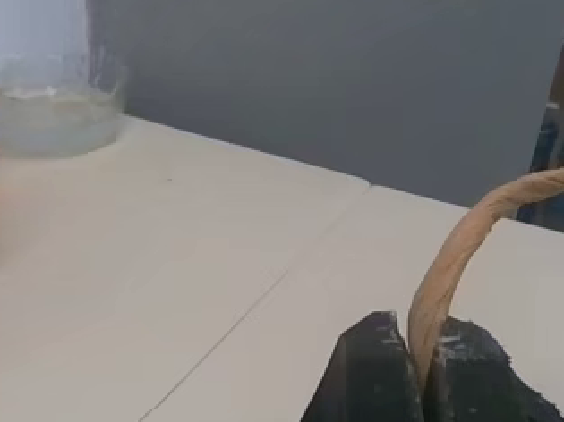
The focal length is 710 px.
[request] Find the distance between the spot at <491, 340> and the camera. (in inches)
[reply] 3.1
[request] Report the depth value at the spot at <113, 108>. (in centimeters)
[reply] 69.6
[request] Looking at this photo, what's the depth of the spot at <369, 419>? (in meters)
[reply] 0.066
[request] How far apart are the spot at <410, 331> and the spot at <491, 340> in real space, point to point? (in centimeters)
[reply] 0.9
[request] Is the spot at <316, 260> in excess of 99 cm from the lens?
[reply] No
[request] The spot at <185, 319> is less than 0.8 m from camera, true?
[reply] Yes
